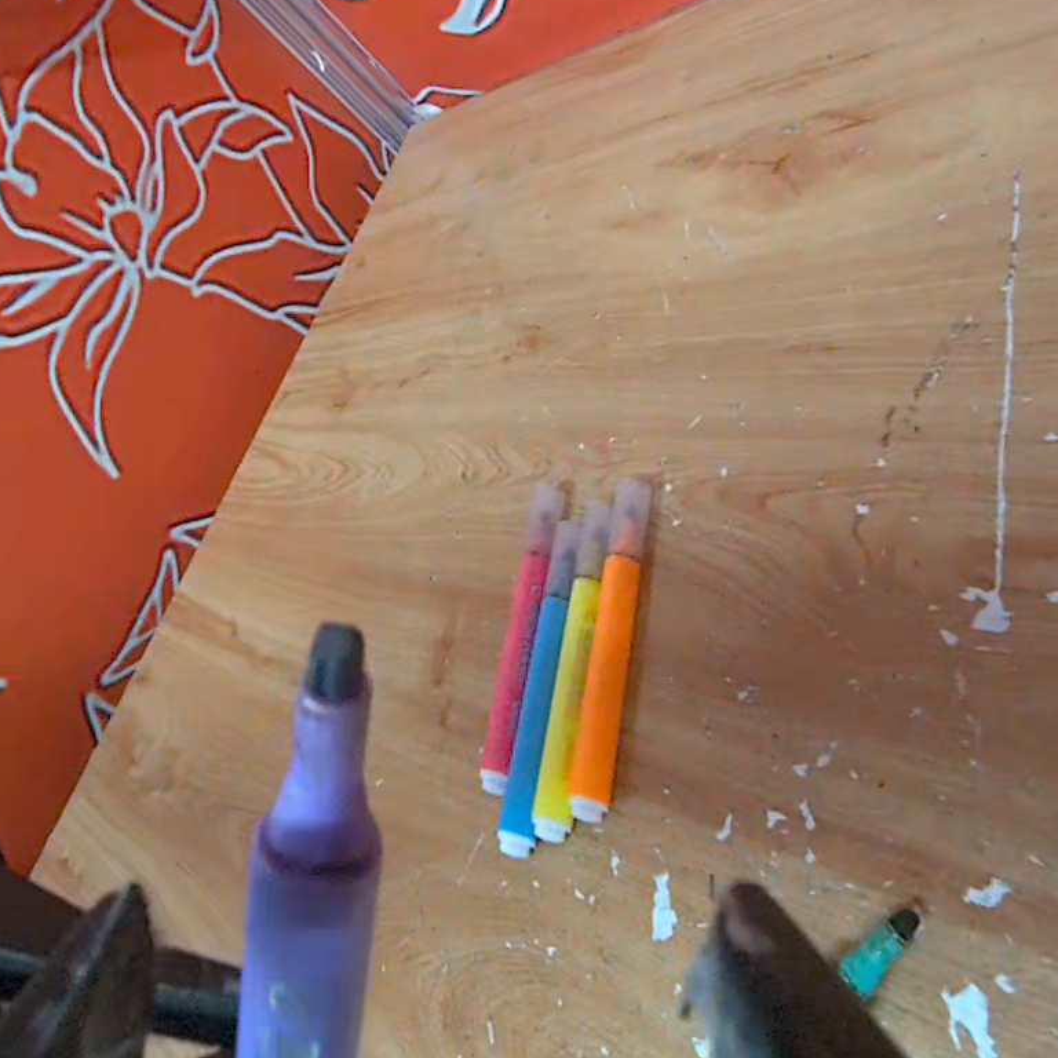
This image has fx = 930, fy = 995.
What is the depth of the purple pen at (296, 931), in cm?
10.1
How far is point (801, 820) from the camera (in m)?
0.30
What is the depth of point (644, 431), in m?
0.44
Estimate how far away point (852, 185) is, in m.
0.42
